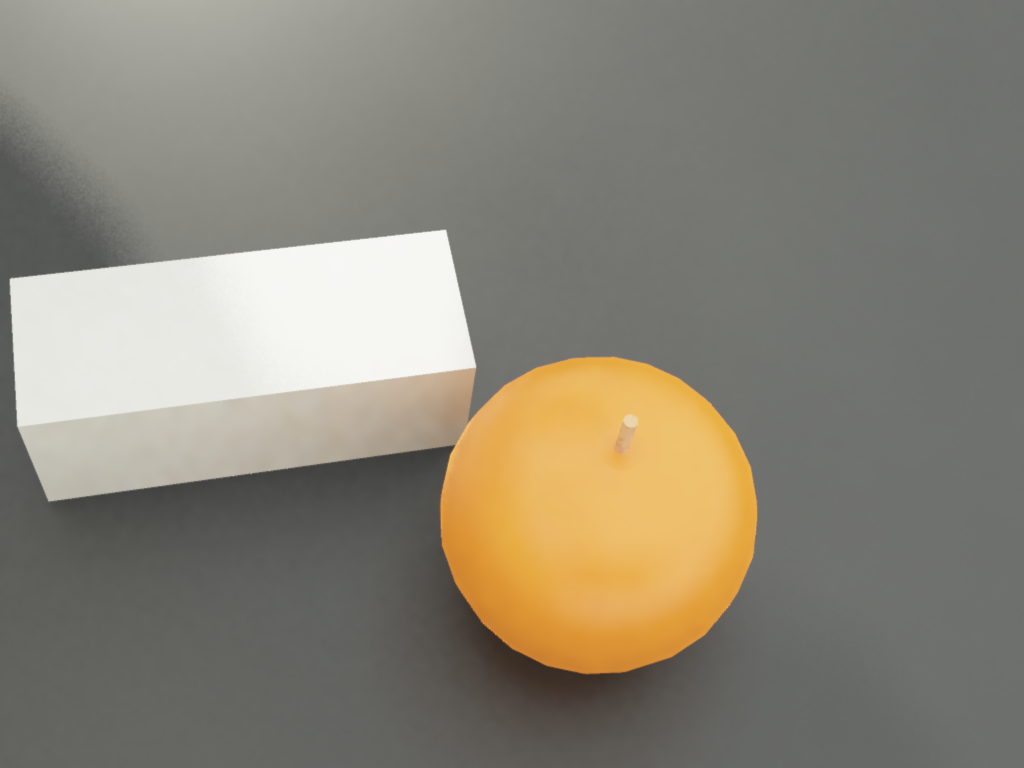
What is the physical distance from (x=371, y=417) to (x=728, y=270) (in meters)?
0.10

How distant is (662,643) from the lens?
26.4cm

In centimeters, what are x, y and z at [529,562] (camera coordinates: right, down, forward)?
(0.3, 3.1, 25.6)

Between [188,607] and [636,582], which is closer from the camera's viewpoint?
[636,582]

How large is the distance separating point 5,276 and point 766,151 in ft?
0.60

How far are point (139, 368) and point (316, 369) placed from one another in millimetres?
33

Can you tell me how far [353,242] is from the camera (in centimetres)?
30.0

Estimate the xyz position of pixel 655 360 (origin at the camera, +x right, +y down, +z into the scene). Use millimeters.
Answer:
(32, -5, 332)

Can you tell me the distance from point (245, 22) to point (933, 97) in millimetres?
176

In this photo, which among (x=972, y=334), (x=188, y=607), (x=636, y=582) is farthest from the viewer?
(x=972, y=334)

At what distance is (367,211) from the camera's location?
0.34 metres

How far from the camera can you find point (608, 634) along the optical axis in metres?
0.26

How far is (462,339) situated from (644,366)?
0.04m

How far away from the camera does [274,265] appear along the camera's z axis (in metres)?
0.30

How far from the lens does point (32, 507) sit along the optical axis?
0.986 feet

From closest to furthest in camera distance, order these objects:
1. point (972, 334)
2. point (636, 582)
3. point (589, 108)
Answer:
point (636, 582)
point (972, 334)
point (589, 108)

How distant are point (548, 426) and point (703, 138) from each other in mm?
131

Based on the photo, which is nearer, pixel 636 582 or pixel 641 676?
pixel 636 582

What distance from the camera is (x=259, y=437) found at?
0.30 meters

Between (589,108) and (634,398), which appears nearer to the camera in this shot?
(634,398)

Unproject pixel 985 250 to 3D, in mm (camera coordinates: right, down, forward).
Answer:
(115, -32, 357)

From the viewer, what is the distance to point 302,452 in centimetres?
30.5

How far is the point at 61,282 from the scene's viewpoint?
0.948 ft
